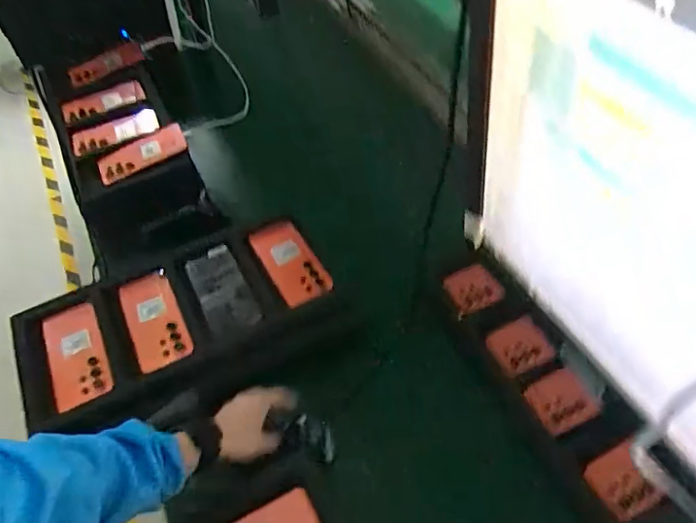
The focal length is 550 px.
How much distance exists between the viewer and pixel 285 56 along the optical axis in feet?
4.119

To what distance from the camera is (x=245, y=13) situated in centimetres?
118.8

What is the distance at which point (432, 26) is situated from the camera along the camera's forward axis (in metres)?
1.340

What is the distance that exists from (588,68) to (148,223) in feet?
3.039

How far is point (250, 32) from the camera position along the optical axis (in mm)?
1232

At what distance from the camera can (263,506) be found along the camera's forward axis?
0.610 metres

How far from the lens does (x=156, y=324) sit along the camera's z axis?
0.835m

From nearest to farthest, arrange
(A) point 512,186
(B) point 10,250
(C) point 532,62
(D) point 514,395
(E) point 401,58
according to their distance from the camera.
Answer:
(C) point 532,62 < (A) point 512,186 < (D) point 514,395 < (E) point 401,58 < (B) point 10,250

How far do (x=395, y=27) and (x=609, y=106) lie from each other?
4.168 feet

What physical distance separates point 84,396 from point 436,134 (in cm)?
93.2

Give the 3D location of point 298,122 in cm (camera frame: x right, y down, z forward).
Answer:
(-12.2, -34.3, 134.8)

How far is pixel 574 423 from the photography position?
0.811 meters

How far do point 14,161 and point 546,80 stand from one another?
2.421 meters

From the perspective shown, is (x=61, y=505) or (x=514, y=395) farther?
(x=514, y=395)

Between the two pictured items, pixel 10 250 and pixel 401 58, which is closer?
pixel 401 58

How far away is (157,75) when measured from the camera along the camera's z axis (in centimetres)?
147.5

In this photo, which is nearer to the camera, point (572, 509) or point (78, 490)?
point (78, 490)

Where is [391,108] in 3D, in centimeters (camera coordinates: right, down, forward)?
(10.2, -35.6, 127.2)

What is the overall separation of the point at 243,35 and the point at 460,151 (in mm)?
564

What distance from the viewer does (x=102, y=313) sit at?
0.862 metres

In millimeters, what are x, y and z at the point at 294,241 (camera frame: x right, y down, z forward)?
(-92, -34, 942)

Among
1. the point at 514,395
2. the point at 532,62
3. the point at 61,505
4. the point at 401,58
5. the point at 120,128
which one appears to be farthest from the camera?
the point at 401,58

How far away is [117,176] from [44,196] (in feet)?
4.344
